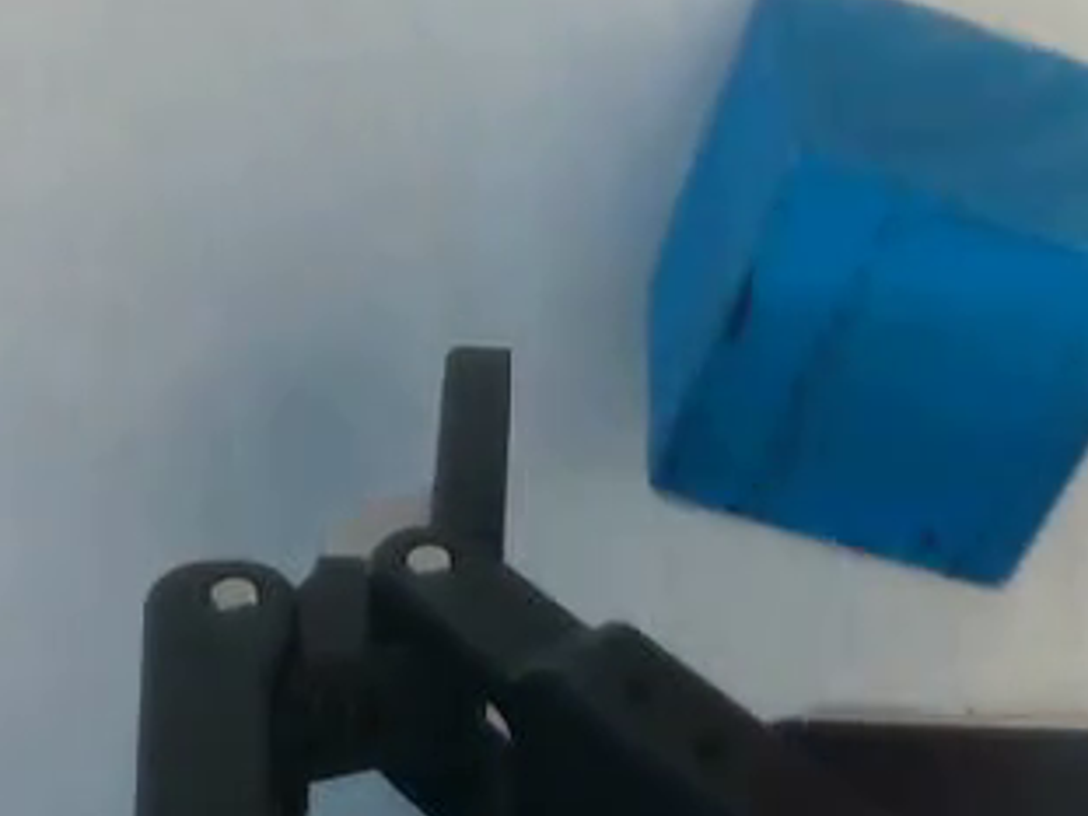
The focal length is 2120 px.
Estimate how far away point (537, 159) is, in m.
0.287
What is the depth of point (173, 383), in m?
0.314
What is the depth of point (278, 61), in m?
0.279
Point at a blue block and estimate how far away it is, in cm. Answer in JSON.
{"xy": [921, 264], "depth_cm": 23.1}
